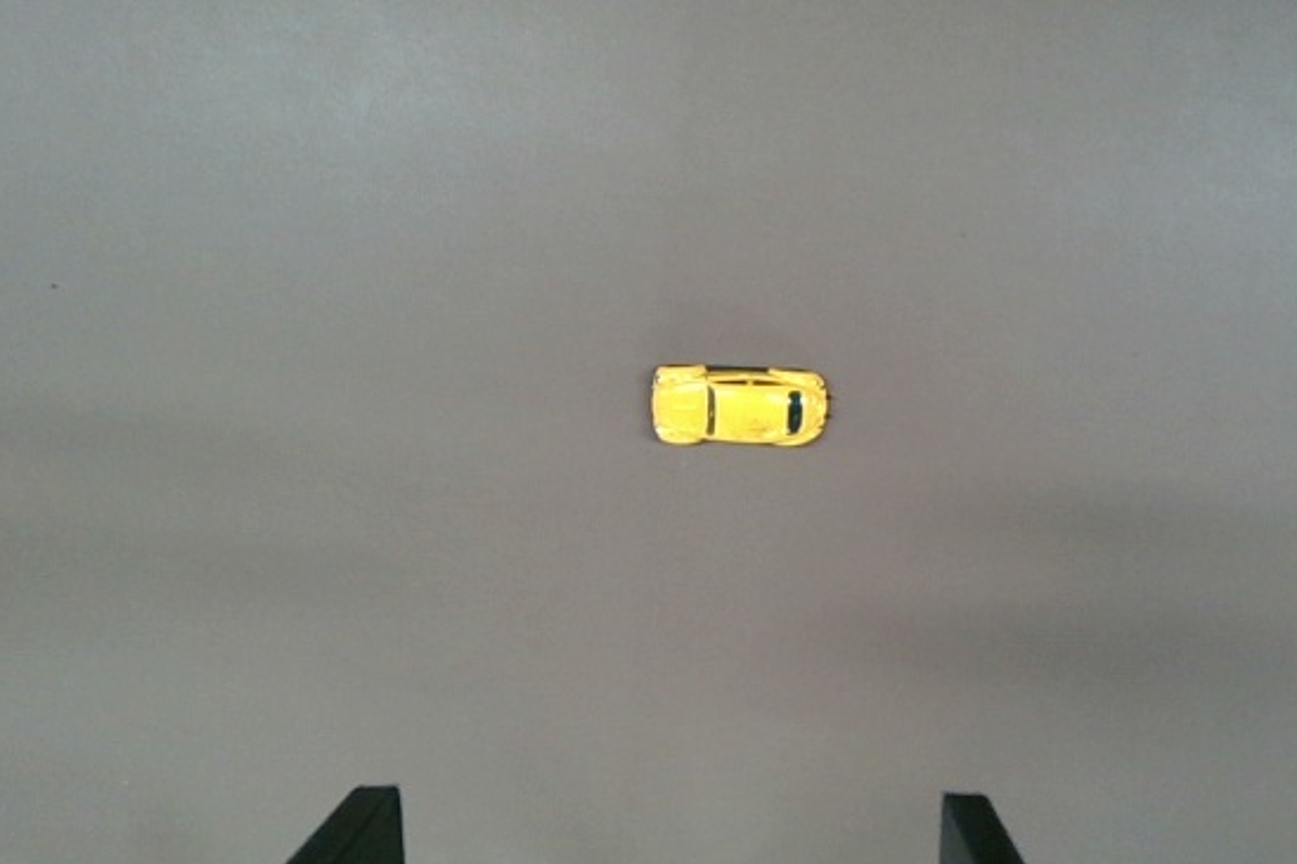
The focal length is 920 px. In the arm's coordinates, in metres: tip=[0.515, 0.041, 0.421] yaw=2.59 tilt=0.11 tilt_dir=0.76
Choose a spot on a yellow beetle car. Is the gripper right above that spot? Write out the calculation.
Yellow beetle car: at (699, 403)
Going straight down, the gripper lands at: (732, 432)
Error right in the image ≈ -0.019 m
Error up in the image ≈ 0.018 m
Image right, in the arm's axes = (cos(yaw), sin(yaw)) = (cos(2.59), sin(2.59)) = (-0.852, 0.524)
Image up, in the arm's axes = (-sin(yaw), cos(yaw)) = (-0.524, -0.852)
Move = error right · image right + error up · image up = -0.019 · (-0.852, 0.524) + 0.018 · (-0.524, -0.852) = (0.007, -0.025) m
Goal = tip + move = (0.515, 0.041) + (0.007, -0.025) = (0.522, 0.016) m
Length of the move = √(0.007² + (-0.025)²) = 0.026 m
Lined up (within 0.02 m)? 0.026 ≥ 0.02, so no
